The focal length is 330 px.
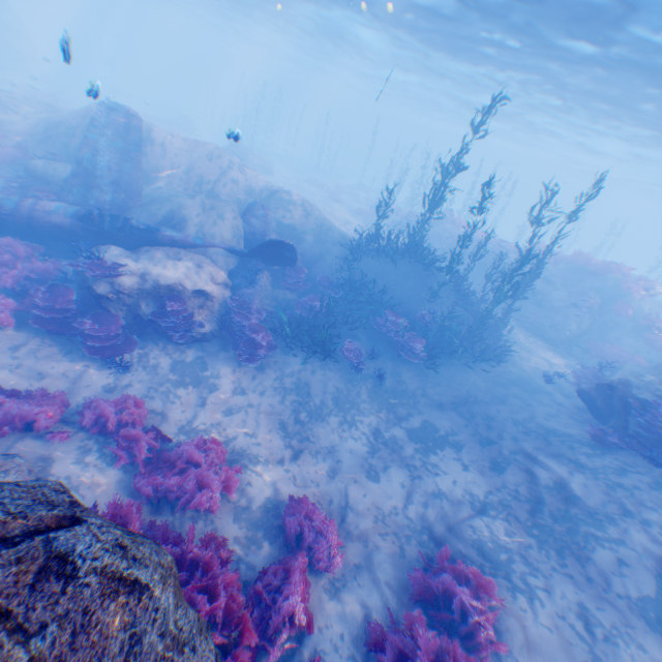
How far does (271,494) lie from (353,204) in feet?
108

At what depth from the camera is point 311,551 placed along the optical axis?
6.39 metres

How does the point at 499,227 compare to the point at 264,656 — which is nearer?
the point at 264,656

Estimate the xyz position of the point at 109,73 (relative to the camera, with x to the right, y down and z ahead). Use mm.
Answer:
(-52871, -61251, 78875)

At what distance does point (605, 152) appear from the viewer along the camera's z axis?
116 ft

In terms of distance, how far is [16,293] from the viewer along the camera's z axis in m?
9.87

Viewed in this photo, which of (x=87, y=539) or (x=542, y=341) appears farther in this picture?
(x=542, y=341)

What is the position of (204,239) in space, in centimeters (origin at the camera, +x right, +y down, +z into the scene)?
(-476, -344, 1243)

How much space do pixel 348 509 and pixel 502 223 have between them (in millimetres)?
82964

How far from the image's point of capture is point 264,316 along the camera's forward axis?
12.3m

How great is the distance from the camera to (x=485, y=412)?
35.2ft

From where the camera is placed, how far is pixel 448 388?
11.6 metres

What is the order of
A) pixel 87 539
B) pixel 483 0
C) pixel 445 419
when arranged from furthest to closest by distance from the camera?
pixel 483 0 > pixel 445 419 > pixel 87 539

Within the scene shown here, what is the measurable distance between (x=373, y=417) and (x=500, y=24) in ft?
66.7

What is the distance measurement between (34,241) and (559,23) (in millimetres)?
23049

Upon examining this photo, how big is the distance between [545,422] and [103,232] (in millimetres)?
15968

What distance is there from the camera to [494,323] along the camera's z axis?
15.1 metres

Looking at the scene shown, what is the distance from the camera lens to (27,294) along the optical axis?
952cm

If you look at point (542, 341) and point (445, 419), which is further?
point (542, 341)

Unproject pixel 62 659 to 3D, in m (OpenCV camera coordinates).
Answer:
(-1.79, 2.19, 2.21)

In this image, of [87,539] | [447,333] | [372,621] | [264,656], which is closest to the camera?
[87,539]

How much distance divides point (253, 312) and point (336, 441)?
18.1 feet

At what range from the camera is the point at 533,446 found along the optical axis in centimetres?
934
